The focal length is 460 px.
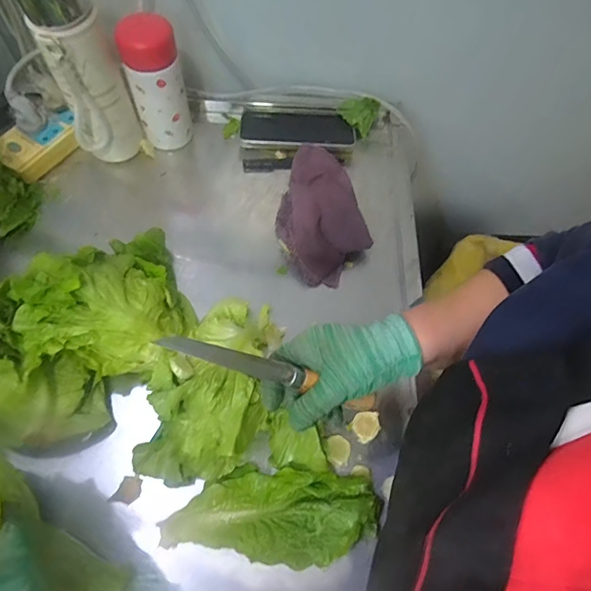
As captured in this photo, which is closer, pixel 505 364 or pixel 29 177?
pixel 505 364

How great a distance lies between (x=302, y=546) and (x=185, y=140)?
52.2cm

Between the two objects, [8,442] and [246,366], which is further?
[8,442]

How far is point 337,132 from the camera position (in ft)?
2.231

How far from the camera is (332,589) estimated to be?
1.322 feet

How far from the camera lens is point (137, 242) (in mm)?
505

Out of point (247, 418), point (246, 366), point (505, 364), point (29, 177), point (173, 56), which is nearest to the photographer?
point (505, 364)

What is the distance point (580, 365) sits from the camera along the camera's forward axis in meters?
0.237

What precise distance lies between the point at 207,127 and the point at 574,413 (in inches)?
23.65

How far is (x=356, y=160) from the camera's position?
2.180 feet

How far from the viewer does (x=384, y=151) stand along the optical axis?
0.655 m

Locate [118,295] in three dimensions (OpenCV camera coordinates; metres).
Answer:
(-0.170, 0.000, 0.442)

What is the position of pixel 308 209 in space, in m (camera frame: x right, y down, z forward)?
(0.015, -0.101, 0.539)

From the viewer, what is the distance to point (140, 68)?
529 millimetres

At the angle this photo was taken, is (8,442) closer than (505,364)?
No

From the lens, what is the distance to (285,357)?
36.7cm

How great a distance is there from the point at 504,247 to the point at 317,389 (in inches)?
22.37

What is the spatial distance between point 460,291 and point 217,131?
440 millimetres

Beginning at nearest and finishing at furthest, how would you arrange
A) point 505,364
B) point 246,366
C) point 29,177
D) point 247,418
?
point 505,364 < point 246,366 < point 247,418 < point 29,177

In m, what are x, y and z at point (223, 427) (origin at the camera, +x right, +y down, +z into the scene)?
(-0.063, 0.116, 0.405)

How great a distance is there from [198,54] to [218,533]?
0.593m

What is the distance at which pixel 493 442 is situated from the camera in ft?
0.839

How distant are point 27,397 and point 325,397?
268 mm
